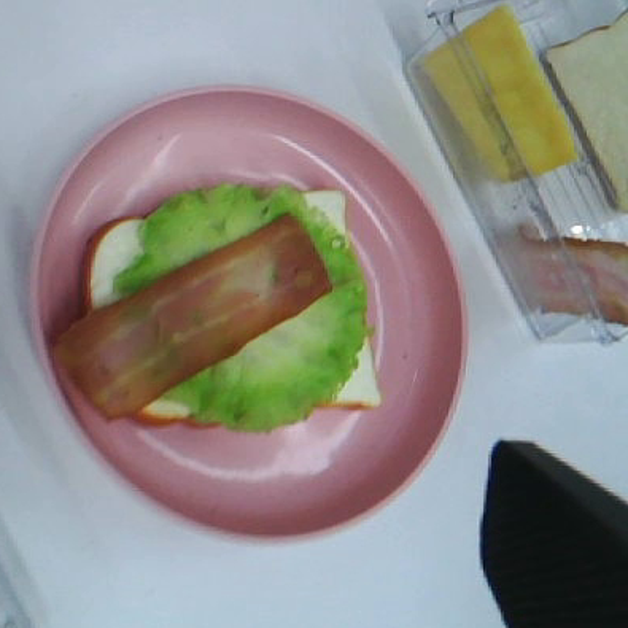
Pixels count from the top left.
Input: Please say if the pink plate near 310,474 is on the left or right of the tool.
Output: right
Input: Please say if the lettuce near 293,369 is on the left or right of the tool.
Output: right
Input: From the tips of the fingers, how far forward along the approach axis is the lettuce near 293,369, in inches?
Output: 8.4
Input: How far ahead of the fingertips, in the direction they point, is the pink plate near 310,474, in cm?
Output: 21.1
